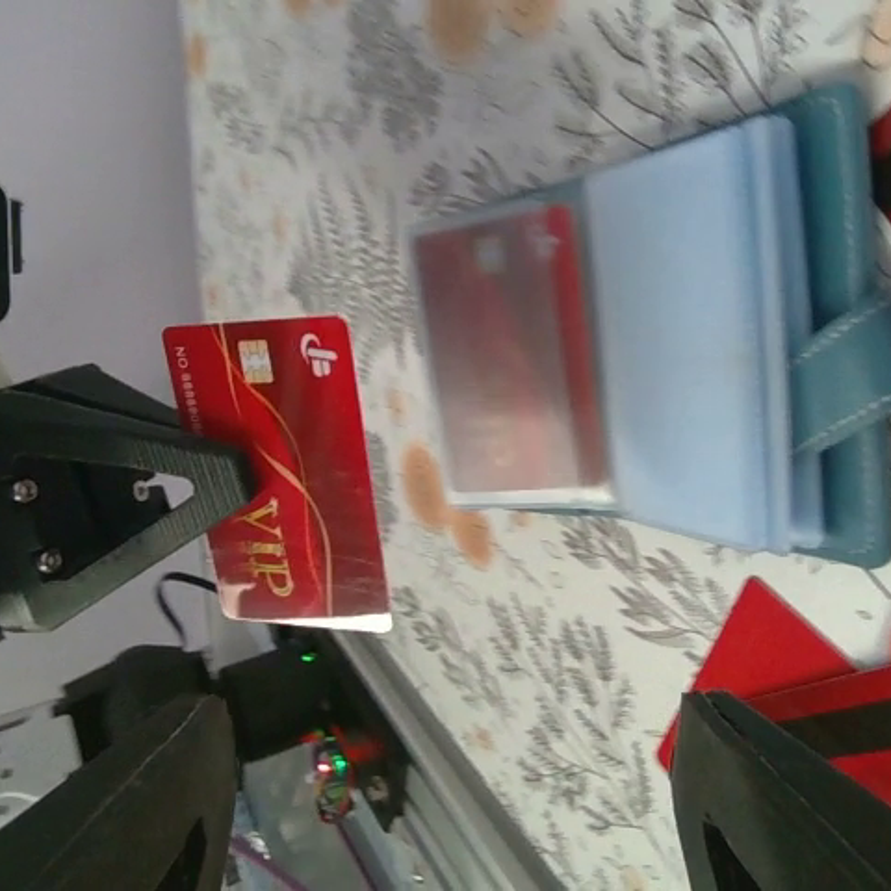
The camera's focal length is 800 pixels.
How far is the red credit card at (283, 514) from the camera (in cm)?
21.6
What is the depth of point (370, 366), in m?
0.387
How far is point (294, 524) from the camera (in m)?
0.210
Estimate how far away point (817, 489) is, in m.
0.176
